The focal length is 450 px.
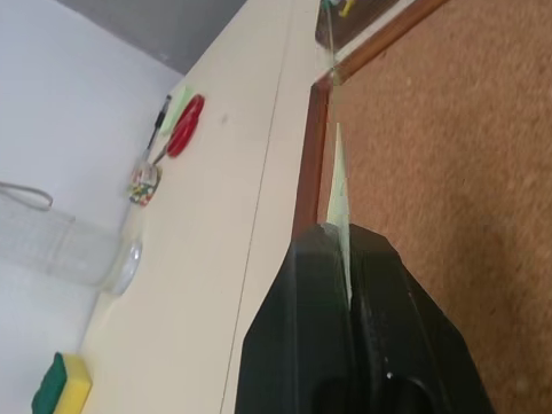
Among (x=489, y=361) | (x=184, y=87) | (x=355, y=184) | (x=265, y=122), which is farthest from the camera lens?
(x=184, y=87)

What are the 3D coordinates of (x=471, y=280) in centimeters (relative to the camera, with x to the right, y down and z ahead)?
(6.2, 2.3, 13.9)

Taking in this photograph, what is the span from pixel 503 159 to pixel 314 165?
0.121 meters

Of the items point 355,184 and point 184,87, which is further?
point 184,87

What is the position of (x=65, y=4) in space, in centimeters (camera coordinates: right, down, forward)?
(-37.2, -36.0, 79.5)

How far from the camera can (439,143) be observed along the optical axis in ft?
0.577

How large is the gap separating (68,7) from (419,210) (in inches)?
33.08

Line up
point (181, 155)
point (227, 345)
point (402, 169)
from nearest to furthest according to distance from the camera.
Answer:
1. point (402, 169)
2. point (227, 345)
3. point (181, 155)

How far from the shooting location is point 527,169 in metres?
0.138

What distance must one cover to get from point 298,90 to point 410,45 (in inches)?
5.74

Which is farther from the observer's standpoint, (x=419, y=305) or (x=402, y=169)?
(x=402, y=169)

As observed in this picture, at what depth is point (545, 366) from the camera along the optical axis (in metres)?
0.111

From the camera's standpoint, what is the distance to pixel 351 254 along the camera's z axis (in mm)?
77

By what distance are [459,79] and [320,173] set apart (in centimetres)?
9.1

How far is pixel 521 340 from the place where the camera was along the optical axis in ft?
0.390

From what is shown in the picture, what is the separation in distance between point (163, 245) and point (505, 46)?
15.65 inches

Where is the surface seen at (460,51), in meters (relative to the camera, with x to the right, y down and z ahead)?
(0.080, -0.067, 0.187)

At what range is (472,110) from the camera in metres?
0.168

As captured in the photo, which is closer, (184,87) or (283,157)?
(283,157)

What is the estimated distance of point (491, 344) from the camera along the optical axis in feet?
0.411

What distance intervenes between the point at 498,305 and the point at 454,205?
0.041 meters

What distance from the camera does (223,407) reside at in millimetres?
258

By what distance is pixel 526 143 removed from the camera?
14.2cm
